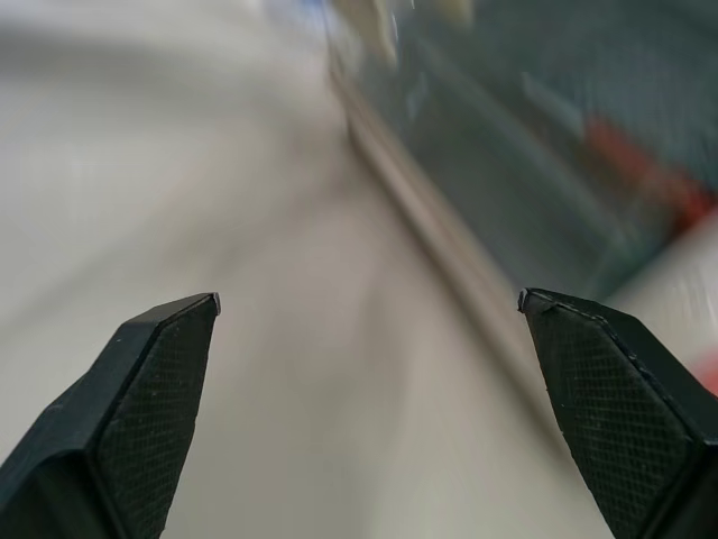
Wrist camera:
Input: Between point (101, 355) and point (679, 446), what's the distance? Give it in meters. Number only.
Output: 0.083
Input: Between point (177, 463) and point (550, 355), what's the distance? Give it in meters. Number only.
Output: 0.075
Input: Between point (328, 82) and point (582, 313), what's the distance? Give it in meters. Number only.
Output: 0.277
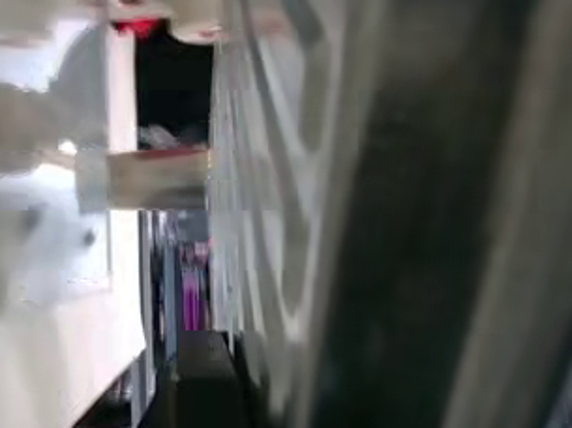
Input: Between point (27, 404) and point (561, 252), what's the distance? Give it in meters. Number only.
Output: 0.215
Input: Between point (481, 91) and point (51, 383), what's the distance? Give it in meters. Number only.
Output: 0.241
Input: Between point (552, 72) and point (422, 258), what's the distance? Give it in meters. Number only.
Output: 0.013
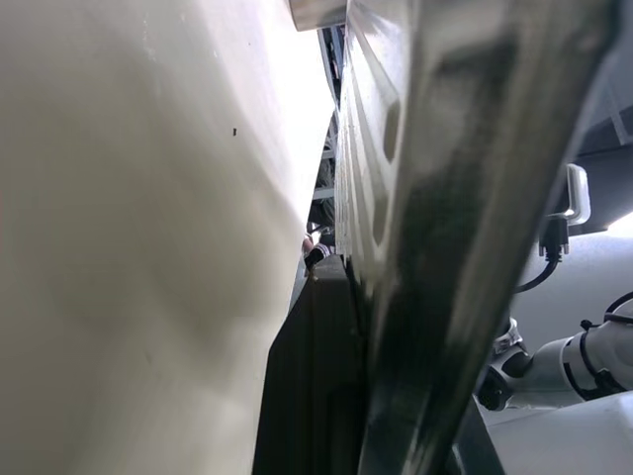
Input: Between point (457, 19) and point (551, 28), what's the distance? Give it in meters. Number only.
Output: 0.010
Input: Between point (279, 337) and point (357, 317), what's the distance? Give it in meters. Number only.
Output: 0.014
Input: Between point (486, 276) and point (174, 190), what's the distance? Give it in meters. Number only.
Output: 0.087
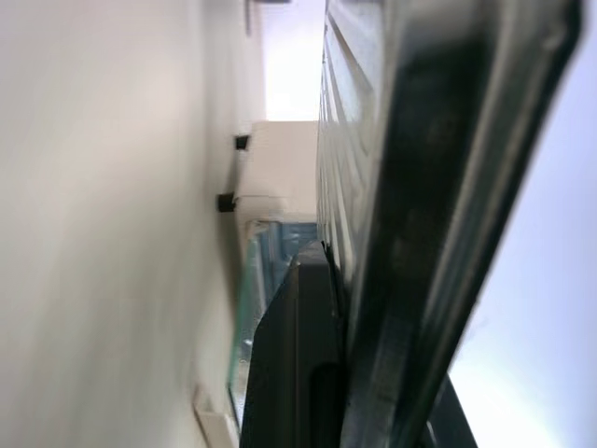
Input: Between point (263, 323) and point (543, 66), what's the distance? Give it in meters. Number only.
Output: 0.054
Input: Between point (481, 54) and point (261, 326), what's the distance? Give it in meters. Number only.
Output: 0.052
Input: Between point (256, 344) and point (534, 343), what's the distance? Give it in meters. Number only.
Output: 0.887
